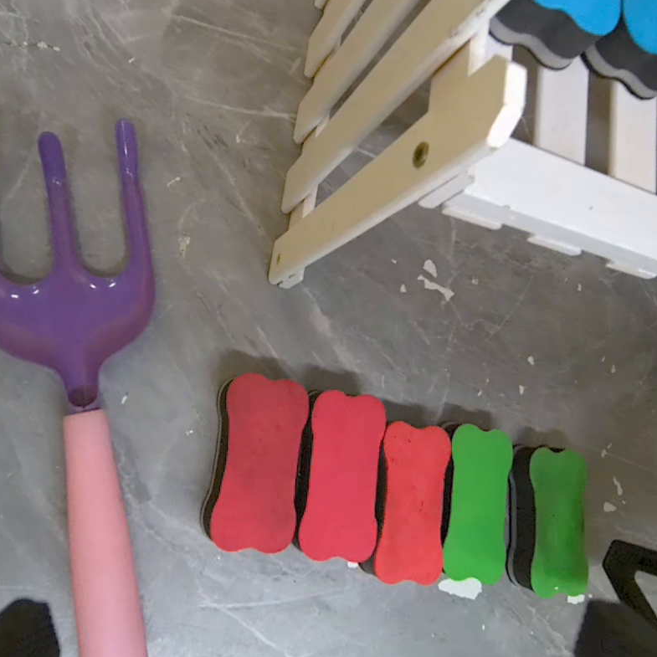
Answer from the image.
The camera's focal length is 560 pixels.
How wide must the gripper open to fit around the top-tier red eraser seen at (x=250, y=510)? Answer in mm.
37 millimeters

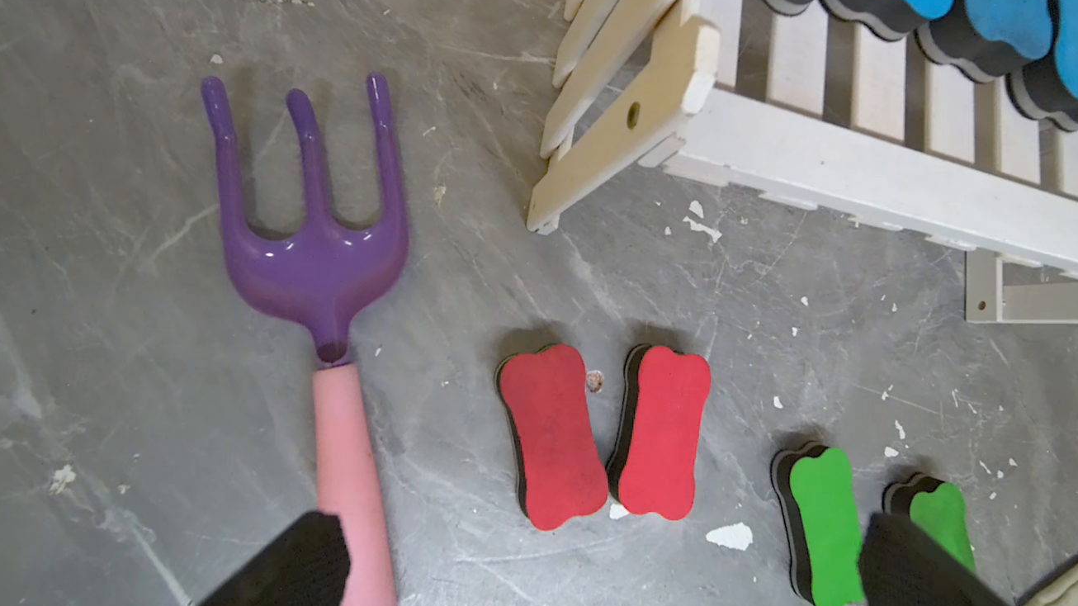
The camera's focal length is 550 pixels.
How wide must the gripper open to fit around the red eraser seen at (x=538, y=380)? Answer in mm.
34 millimeters

